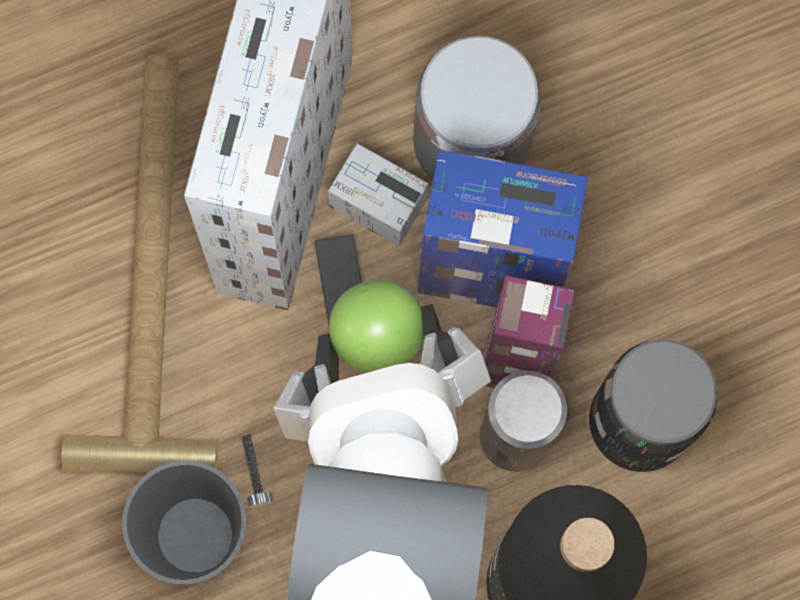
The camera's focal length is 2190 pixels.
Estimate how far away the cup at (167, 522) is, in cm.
149.6
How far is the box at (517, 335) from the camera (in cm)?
144.0
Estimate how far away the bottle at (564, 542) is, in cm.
135.9
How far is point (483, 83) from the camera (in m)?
1.524
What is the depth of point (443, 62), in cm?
152.7
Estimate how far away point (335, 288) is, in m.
1.606
